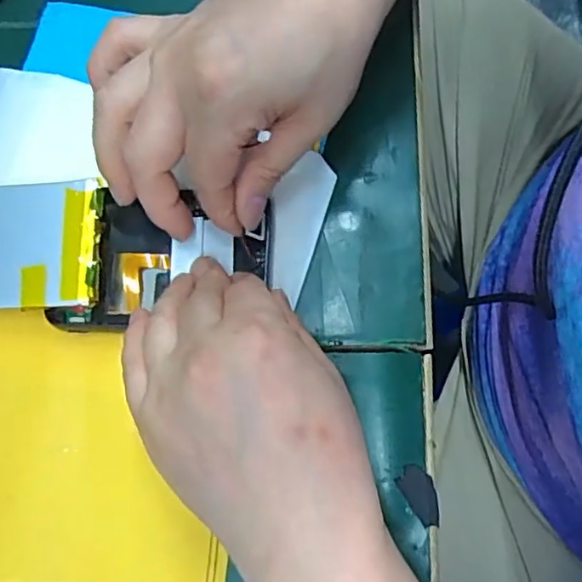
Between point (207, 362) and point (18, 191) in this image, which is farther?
point (18, 191)

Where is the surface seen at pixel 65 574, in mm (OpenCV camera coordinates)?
(-105, 133, 270)

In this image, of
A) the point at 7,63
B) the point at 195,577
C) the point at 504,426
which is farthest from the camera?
the point at 504,426

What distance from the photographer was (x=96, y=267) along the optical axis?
0.28m

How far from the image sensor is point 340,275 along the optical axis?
296 mm

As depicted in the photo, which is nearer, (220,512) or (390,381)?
(220,512)

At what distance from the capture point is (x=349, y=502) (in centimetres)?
20.2

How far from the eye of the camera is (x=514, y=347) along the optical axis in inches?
14.01

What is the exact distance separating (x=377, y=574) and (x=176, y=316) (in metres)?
0.12

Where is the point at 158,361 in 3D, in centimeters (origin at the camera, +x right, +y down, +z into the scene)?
(-5.1, 2.7, 22.4)

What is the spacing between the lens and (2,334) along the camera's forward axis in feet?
0.97

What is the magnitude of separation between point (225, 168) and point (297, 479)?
0.13 m

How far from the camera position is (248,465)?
0.653 feet

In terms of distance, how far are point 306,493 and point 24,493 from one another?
155mm

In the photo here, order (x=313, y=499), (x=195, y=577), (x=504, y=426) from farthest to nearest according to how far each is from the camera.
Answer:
1. (x=504, y=426)
2. (x=195, y=577)
3. (x=313, y=499)

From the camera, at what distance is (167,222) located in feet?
0.89

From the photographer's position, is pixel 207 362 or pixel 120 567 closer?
pixel 207 362

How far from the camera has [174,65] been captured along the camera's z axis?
23.1 centimetres

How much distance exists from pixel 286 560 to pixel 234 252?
14.8 cm

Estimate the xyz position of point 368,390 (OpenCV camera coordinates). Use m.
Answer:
(0.037, 0.048, 0.280)

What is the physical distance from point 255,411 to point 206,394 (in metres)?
0.02

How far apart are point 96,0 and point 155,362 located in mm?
228

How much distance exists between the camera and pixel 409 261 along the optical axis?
297mm
